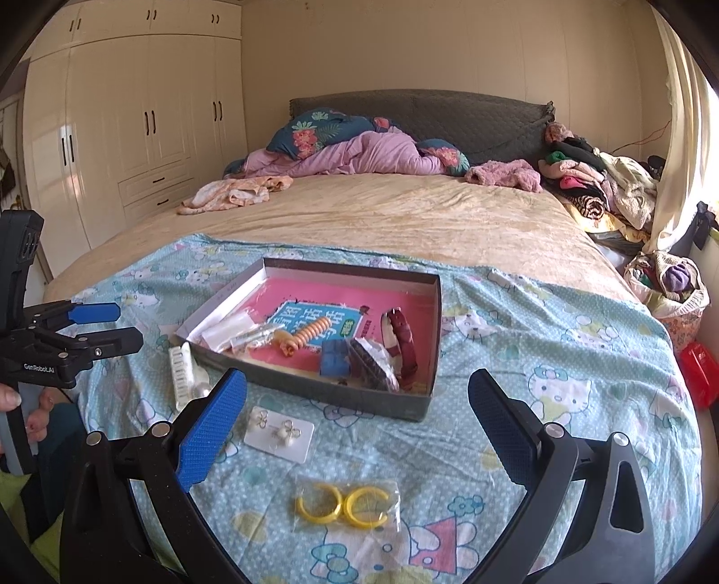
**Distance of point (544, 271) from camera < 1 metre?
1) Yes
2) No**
1

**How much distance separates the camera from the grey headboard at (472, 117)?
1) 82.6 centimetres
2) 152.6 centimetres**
2

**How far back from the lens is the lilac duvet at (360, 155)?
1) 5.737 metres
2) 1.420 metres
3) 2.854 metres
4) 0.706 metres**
2

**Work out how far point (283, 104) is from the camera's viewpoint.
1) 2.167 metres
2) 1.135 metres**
1

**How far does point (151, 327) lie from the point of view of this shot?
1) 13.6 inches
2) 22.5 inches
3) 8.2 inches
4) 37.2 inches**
1

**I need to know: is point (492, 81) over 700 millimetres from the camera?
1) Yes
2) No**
1

